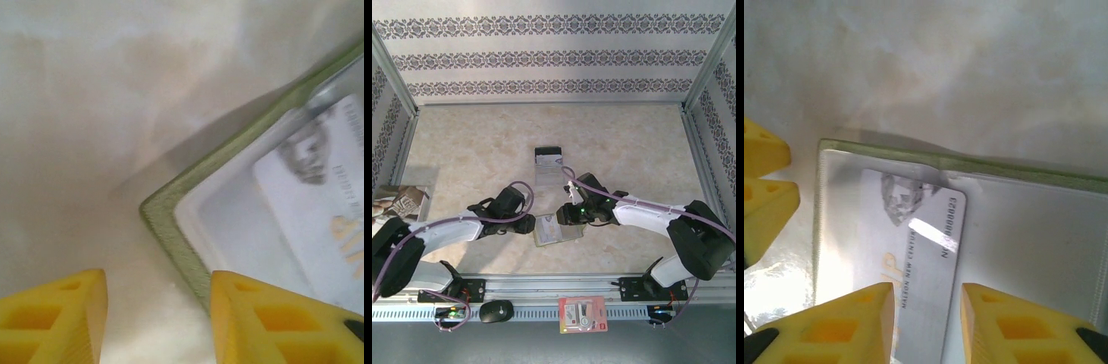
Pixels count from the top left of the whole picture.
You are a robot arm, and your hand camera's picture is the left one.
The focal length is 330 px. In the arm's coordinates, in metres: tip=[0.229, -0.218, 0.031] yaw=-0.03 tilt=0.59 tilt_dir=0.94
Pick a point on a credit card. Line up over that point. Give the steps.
Credit card: at (328, 214)
Spot straight below the gripper: (138, 268)
Error right in the image ≈ 0.072 m
Error up in the image ≈ 0.017 m
Image right, in the arm's axes = (cos(yaw), sin(yaw)) = (cos(-0.03), sin(-0.03)) = (1.000, -0.030)
Image up, in the arm's axes = (-sin(yaw), cos(yaw)) = (0.030, 1.000)
Move = error right × image right + error up × image up = 0.072 × (1.000, -0.030) + 0.017 × (0.030, 1.000) = (0.073, 0.015) m
New position = tip + move = (0.229, -0.218) + (0.073, 0.015) = (0.302, -0.203) m
Distance to move = √(0.073² + 0.015²) = 0.075 m
Lined up already (within 0.02 m)? 0.075 ≥ 0.02, so no
